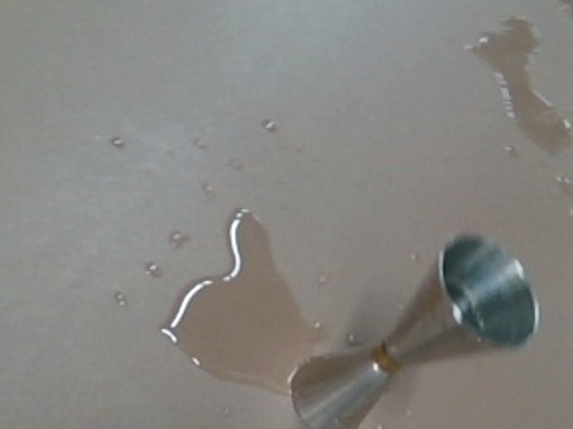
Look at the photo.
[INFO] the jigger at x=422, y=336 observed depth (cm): 30.9
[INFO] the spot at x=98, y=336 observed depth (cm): 33.0
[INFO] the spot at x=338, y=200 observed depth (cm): 44.4
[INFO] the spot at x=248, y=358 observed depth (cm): 36.0
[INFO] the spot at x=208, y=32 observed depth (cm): 46.3
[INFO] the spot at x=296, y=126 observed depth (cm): 45.9
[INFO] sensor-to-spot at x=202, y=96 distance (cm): 43.3
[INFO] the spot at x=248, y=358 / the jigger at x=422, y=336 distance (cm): 9.0
